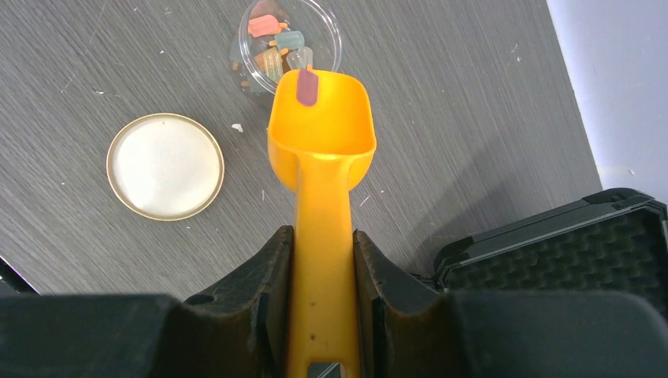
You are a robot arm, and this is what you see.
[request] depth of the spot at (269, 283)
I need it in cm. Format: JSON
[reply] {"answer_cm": 8.5}
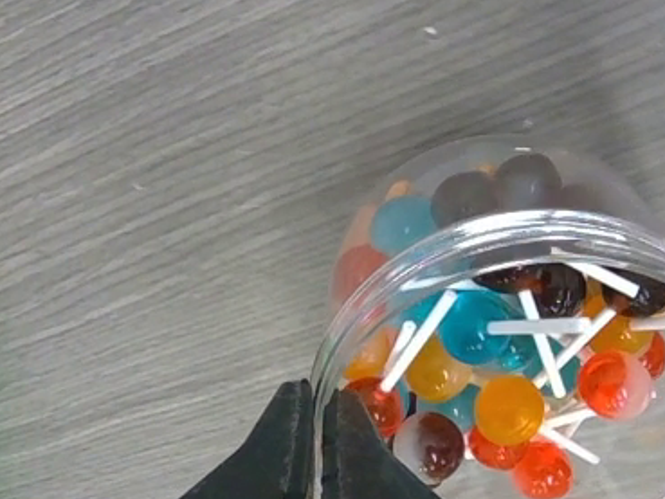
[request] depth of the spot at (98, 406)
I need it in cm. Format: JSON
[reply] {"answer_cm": 25.6}
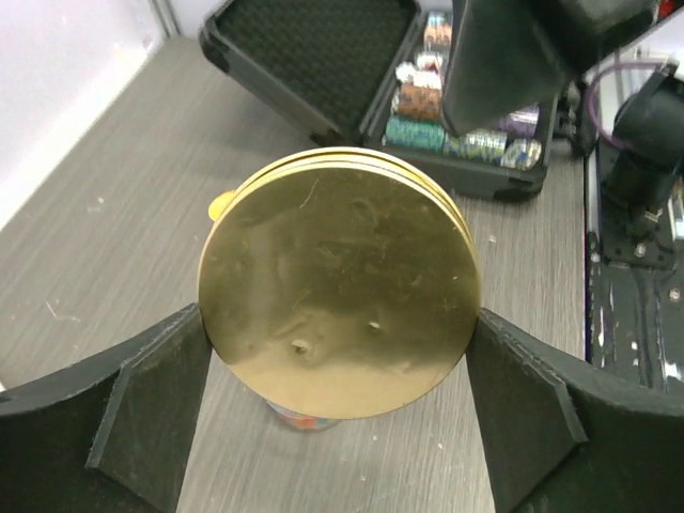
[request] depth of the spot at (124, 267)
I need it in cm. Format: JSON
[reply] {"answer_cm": 54.0}
